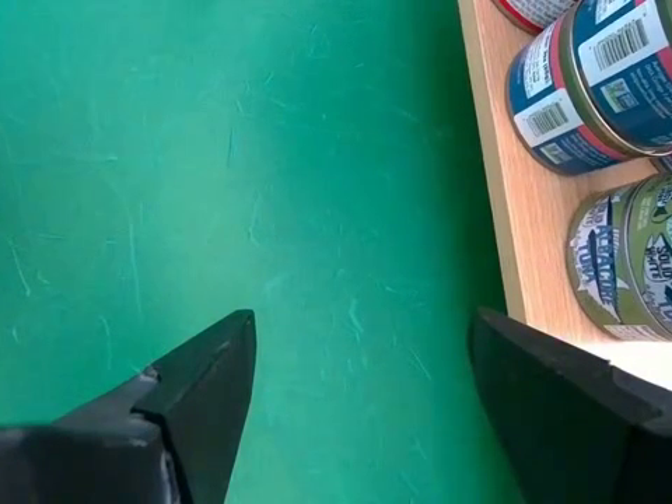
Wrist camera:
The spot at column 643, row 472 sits 6 cm from the camera.
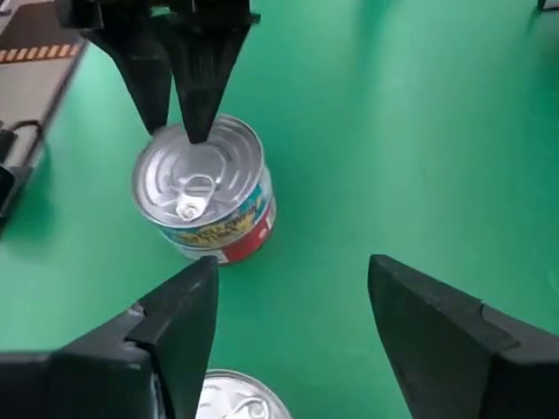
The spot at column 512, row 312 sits 23 cm from the camera.
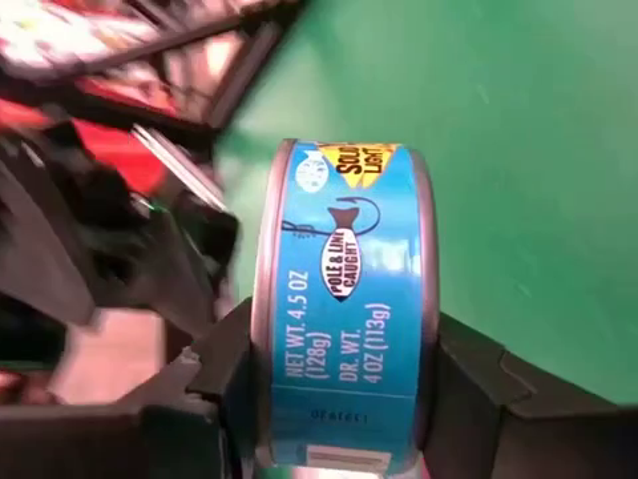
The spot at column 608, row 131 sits 22 cm from the camera.
